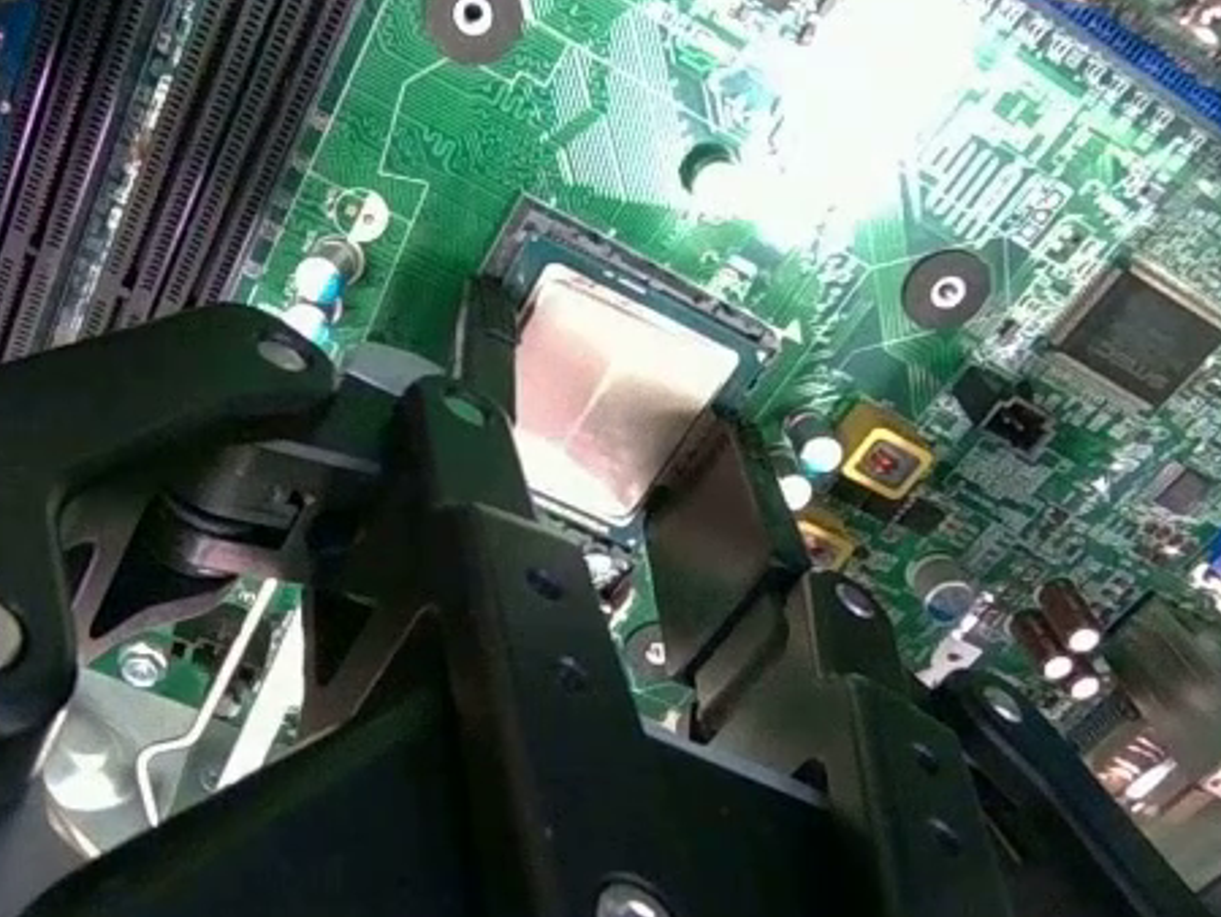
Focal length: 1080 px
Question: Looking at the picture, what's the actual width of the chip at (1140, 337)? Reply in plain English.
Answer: My estimate is 1.6 centimeters.

